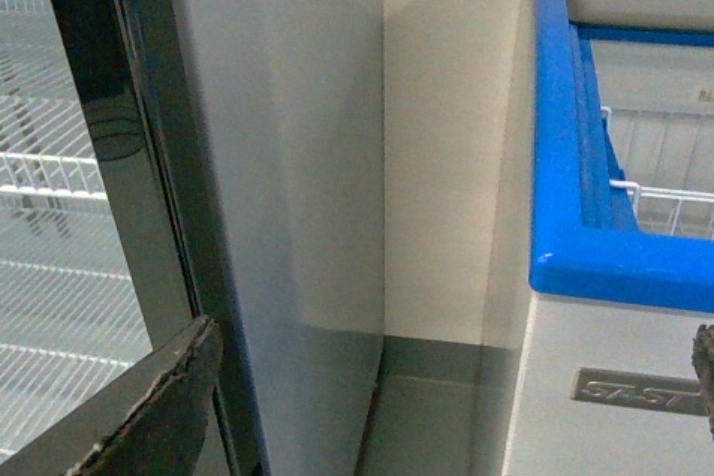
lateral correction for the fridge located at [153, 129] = left
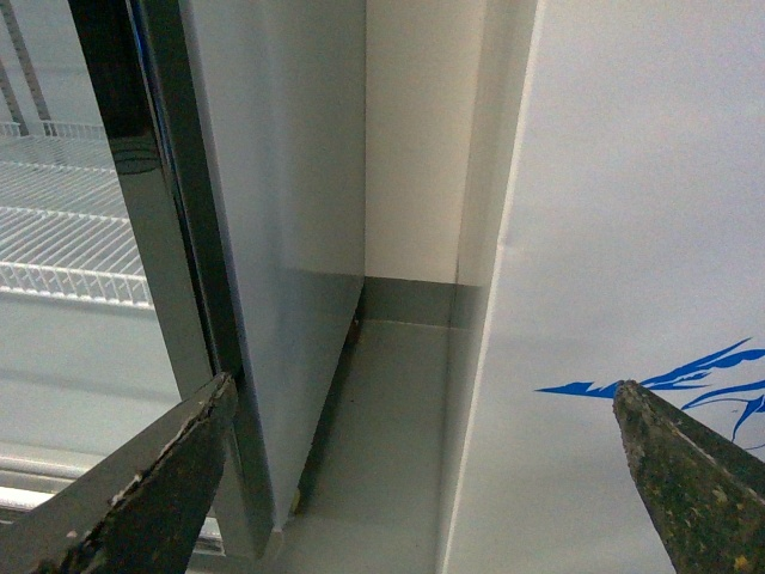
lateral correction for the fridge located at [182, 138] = left
